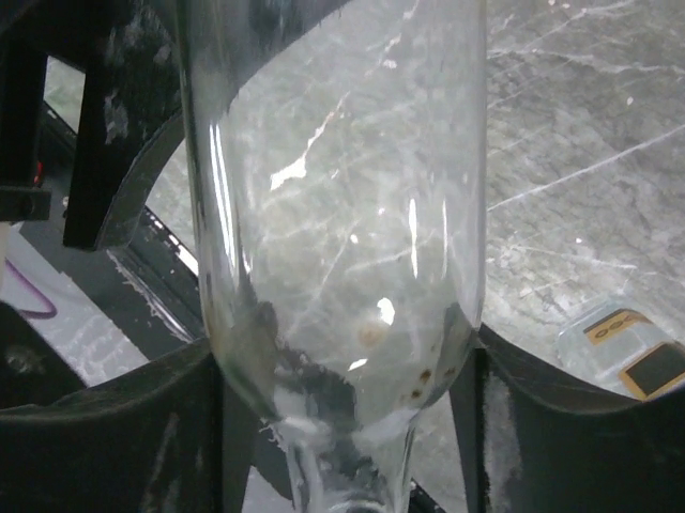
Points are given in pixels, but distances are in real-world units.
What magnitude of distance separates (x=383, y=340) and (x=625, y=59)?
0.34m

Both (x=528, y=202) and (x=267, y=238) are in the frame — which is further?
(x=528, y=202)

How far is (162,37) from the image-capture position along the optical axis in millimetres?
127

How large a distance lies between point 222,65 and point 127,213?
0.243 ft

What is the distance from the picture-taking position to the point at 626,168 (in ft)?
1.08

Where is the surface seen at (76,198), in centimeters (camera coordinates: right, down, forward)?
(-7.5, -1.6, 13.6)

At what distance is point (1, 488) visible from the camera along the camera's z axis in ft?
0.16

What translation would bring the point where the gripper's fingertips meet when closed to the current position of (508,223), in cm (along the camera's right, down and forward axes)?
(12.8, -4.4, 21.3)

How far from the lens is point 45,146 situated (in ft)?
1.58

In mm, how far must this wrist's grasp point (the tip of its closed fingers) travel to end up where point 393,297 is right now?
60

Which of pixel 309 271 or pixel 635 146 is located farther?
pixel 635 146

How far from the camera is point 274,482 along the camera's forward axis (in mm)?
459

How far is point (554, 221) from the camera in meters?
0.35

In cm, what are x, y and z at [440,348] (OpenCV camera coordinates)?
(2.0, 1.9, 9.5)

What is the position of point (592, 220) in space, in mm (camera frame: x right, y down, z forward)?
(192, -27, 342)

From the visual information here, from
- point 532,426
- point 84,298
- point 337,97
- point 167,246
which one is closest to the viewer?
point 532,426

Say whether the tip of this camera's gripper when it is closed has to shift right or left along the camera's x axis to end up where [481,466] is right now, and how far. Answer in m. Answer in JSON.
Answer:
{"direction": "right", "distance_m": 0.023}

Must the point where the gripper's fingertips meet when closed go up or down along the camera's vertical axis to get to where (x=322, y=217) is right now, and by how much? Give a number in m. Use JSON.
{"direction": "up", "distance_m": 0.025}

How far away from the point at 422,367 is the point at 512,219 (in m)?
0.30

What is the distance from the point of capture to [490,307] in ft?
1.23

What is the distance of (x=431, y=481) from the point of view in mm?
415

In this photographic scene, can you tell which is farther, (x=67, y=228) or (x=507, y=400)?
(x=67, y=228)

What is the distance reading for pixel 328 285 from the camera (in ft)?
0.29

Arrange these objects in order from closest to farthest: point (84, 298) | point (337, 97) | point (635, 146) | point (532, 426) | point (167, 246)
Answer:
point (532, 426)
point (337, 97)
point (635, 146)
point (167, 246)
point (84, 298)

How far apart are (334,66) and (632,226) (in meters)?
0.34

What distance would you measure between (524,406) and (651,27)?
0.36 meters

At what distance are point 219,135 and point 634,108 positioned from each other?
34.4 centimetres
